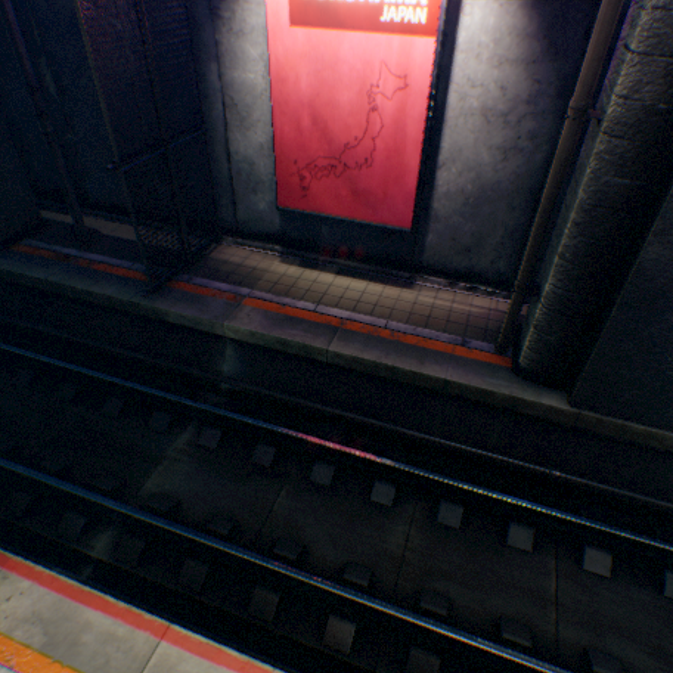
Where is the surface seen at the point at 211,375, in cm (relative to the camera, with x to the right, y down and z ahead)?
(-233, 73, 884)

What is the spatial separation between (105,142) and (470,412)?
9540 mm

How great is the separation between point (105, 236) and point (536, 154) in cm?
918

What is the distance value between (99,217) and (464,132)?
882 centimetres

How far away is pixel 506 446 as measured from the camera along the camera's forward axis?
302 inches

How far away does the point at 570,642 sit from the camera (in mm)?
5752

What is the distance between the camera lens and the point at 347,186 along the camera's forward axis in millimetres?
8412

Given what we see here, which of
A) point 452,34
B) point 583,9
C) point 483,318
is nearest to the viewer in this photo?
point 583,9

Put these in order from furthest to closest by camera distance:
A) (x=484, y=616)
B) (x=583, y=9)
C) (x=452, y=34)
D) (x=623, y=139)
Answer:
1. (x=452, y=34)
2. (x=583, y=9)
3. (x=484, y=616)
4. (x=623, y=139)

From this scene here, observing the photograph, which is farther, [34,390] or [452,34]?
[34,390]

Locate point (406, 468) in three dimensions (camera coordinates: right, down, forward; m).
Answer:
(1.07, 2.02, 7.21)

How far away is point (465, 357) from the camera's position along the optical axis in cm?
792

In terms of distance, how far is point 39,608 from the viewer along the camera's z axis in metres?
4.80

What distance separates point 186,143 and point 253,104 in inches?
72.5

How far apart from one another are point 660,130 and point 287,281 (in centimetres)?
649

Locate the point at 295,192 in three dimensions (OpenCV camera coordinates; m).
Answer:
(-0.76, -2.69, 8.83)

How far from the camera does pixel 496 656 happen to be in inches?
215

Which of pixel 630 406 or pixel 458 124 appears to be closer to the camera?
pixel 630 406

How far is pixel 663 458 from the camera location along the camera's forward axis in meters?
7.04

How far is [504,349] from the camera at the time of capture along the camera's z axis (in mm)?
7944

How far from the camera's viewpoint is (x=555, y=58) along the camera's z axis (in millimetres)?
6869

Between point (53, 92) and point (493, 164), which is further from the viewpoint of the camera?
point (53, 92)

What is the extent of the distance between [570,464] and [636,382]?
1.73 meters
